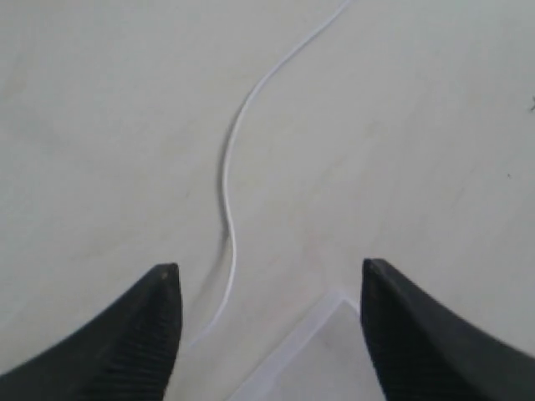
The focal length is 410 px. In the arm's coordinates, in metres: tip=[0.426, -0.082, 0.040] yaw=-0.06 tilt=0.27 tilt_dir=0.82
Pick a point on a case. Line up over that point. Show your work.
Case: at (329, 334)
Spot straight below the gripper: (248, 240)
Gap right in the image ~ 0.036 m
Gap up in the image ~ -0.043 m
Image right, in the arm's axes = (cos(yaw), sin(yaw)) = (cos(-0.06), sin(-0.06)) = (0.998, -0.060)
Image up, in the arm's axes = (-sin(yaw), cos(yaw)) = (0.060, 0.998)
Move = gap right * image right + gap up * image up = 0.036 * (0.998, -0.060) + (-0.043) * (0.060, 0.998) = (0.033, -0.045) m
New position = tip + move = (0.426, -0.082) + (0.033, -0.045) = (0.459, -0.127) m
Distance to move = sqrt(0.033**2 + (-0.045)**2) = 0.056 m
Lined up before the move (within 0.02 m)? 0.056 >= 0.02, so no
